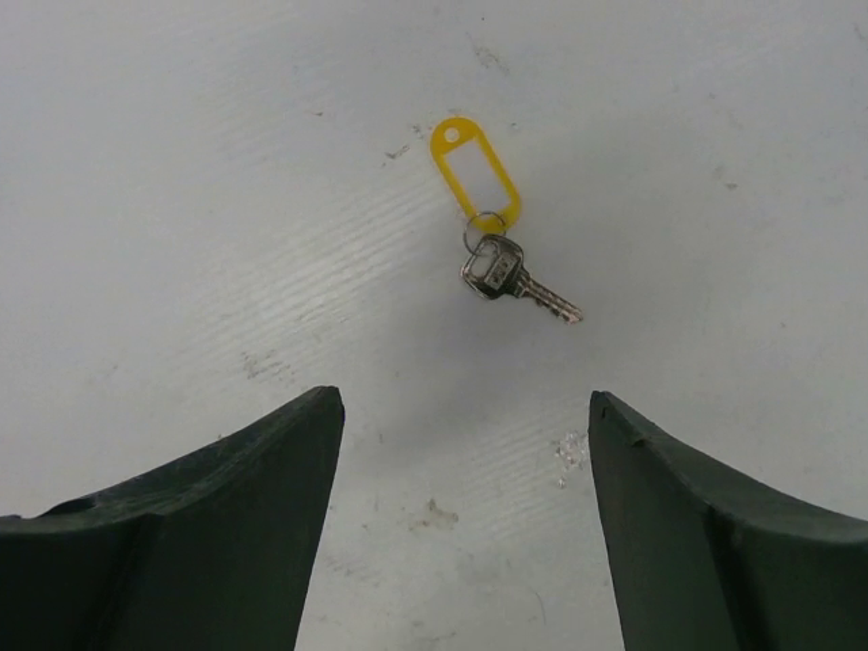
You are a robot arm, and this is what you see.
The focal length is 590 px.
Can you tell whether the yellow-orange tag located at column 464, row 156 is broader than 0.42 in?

Yes.

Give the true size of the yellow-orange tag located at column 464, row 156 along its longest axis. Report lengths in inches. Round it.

About 2 in.

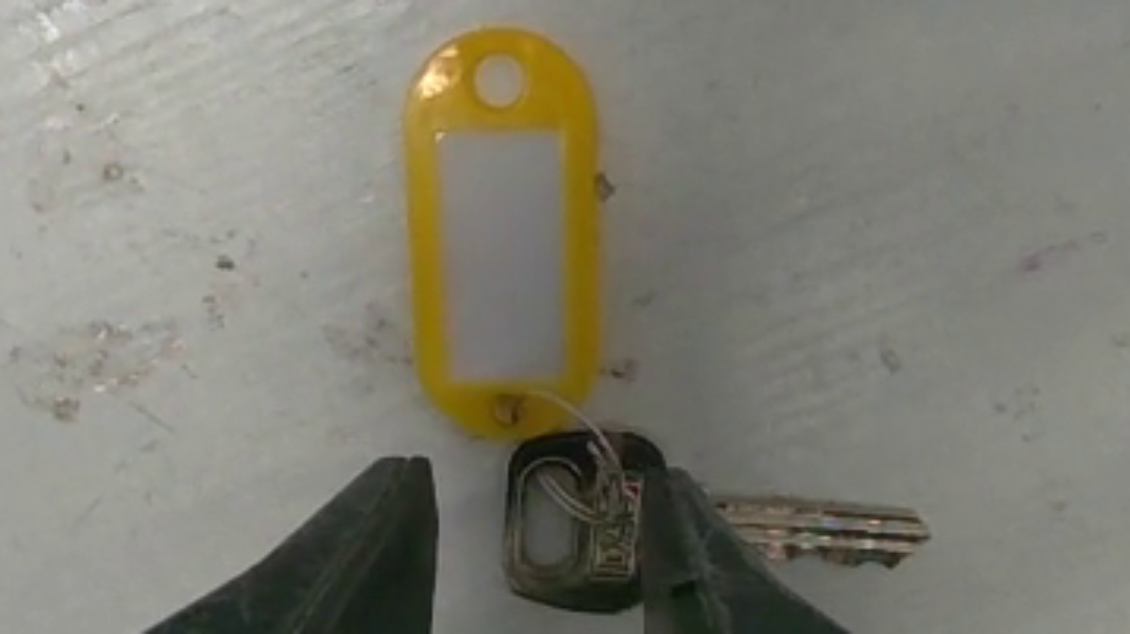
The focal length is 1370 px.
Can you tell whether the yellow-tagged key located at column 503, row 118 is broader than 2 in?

No.

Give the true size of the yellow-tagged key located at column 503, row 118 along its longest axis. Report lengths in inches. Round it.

About 2 in.

